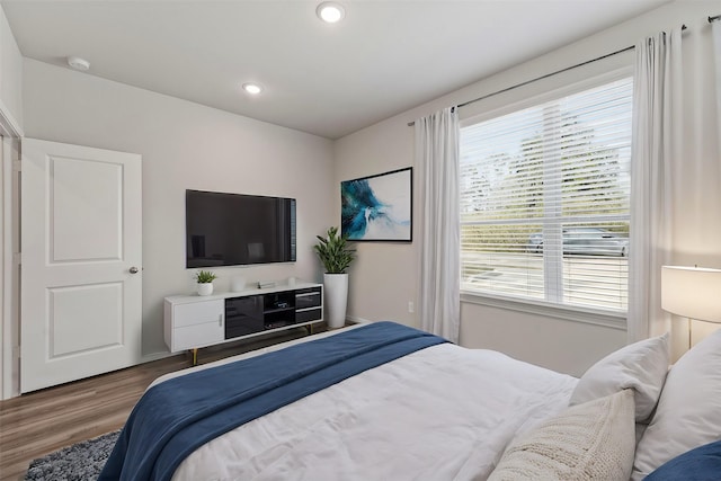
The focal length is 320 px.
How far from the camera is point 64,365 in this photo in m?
2.62

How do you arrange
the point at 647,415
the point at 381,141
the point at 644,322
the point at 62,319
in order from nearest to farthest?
the point at 647,415, the point at 644,322, the point at 62,319, the point at 381,141

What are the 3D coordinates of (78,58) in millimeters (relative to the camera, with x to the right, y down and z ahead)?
(-2253, -1457, 2555)

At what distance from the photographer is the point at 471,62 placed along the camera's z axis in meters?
2.66

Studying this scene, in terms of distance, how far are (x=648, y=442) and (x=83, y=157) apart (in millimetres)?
3785

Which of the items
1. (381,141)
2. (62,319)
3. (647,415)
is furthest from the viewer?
(381,141)

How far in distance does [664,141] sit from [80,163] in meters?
4.30

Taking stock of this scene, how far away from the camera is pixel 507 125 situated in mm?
2848

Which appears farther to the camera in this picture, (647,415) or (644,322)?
(644,322)

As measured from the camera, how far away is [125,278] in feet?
9.49

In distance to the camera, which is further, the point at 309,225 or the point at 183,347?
the point at 309,225

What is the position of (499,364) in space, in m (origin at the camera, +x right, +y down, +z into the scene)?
(0.67, 0.59, 1.53)

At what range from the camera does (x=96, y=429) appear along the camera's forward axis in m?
2.04

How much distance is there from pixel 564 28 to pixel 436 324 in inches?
103

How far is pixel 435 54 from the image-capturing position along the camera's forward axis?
100.0 inches

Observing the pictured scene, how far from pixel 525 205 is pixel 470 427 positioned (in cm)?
219

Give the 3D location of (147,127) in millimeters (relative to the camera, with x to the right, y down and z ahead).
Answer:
(-2076, -1096, 3111)

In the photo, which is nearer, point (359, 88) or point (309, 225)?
point (359, 88)

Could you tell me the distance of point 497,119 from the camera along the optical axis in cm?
291

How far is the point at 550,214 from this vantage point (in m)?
2.58

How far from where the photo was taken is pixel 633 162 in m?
2.10

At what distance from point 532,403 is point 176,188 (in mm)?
3473

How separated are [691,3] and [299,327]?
4388 mm
